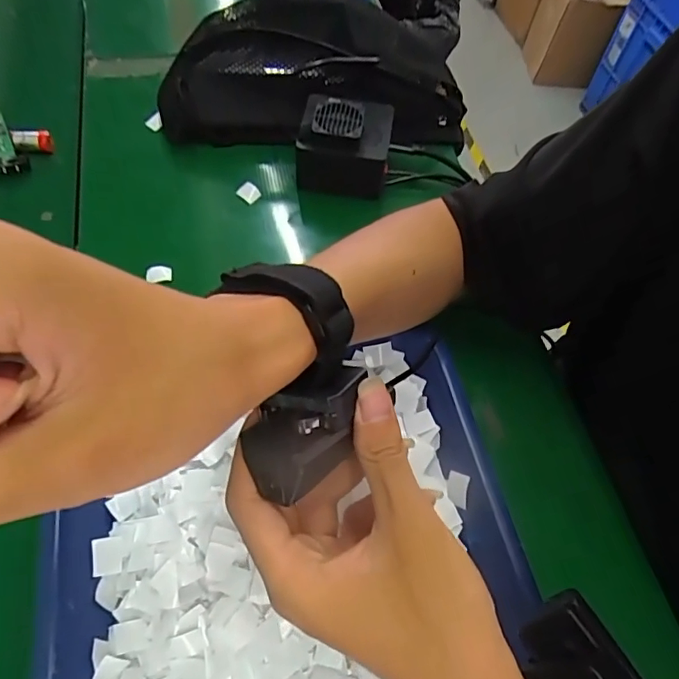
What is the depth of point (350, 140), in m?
0.421
